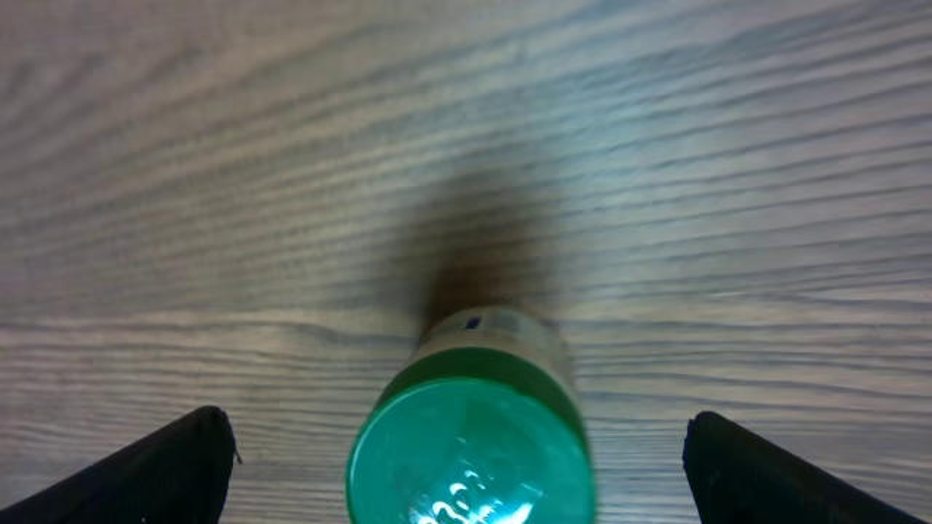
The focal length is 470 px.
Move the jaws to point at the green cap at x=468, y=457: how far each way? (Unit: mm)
2mm to the right, 18mm down
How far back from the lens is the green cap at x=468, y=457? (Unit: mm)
111mm
